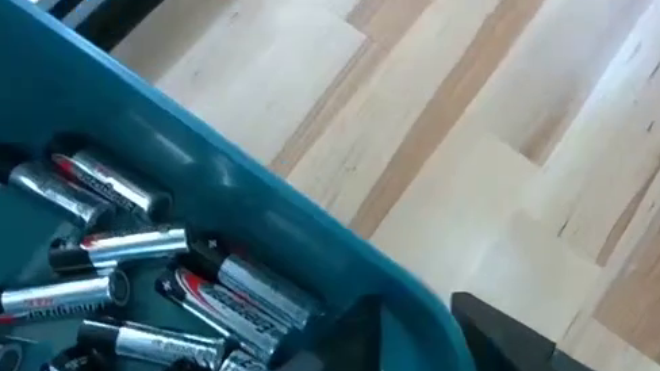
> In a copy of this image mirrored top-to-bottom, is the silvery-grey battery @ (7,165) to the left or right of the silvery battery @ (127,340)? Answer in JSON.
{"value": "left"}
> If you kept only the pixel columns with index above width / 2, would the Duracell battery @ (73,150) still be visible? Answer in JSON.
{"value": "no"}
> If one sentence says the silvery battery @ (127,340) is not left of centre and another says the silvery battery @ (127,340) is not right of centre, which sentence is wrong, the first or the second? Answer in JSON.
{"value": "the first"}
